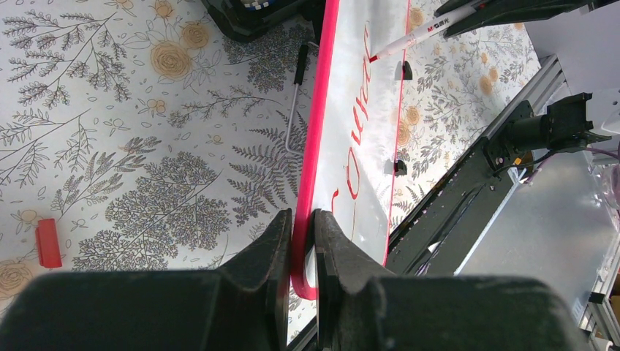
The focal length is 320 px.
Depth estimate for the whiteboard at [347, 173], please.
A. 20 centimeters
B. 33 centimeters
A
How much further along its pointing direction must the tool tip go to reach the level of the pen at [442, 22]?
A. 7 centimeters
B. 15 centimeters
B
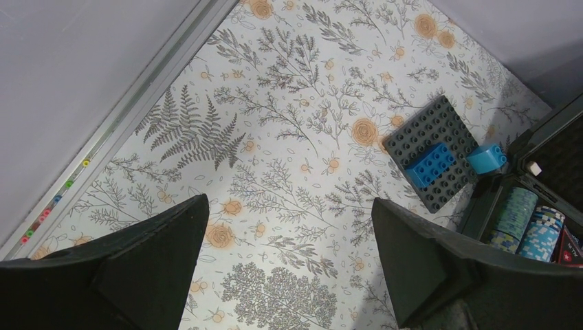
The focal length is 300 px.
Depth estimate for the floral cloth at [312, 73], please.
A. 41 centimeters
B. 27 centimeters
A
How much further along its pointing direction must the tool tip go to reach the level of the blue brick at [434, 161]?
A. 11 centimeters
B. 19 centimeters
B
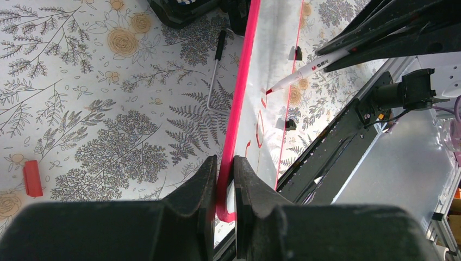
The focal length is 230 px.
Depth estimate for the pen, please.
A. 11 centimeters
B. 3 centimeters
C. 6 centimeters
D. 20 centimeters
D
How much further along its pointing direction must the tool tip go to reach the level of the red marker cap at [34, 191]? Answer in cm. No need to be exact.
4 centimeters
